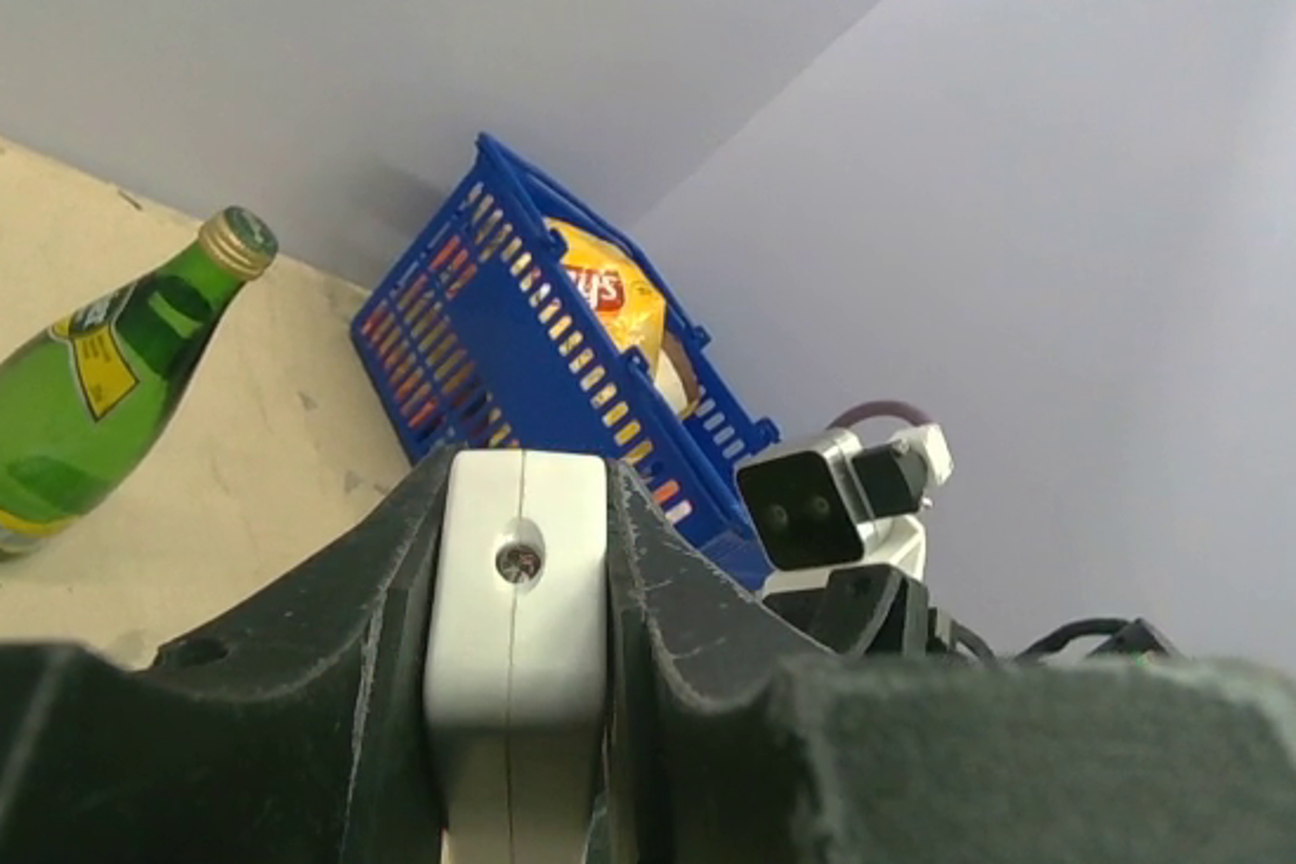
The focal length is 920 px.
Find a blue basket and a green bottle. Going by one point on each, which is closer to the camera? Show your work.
Blue basket: pixel (482, 348), depth: about 70.5 cm
Green bottle: pixel (74, 409), depth: about 35.2 cm
Compare the depths: 35.2 < 70.5
Answer: green bottle
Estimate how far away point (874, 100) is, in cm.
92.8
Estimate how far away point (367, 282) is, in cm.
88.8
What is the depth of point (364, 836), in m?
0.07
